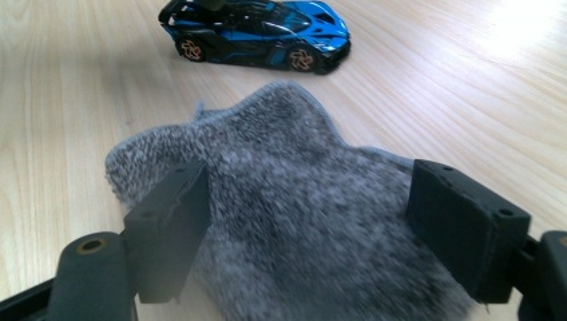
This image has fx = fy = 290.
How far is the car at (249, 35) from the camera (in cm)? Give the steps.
Real size ≈ 14.0 cm
Opposite edges: (168, 33), (349, 38)
Size in the image = √((349 − 168)² + (38 − 33)²) = 181 px
Depth = focal length × real size ÷ size in the image = 290 × 14.0 ÷ 181 = 22.4 cm
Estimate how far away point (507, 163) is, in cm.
15.9
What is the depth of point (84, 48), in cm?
26.8
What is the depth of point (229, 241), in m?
0.095
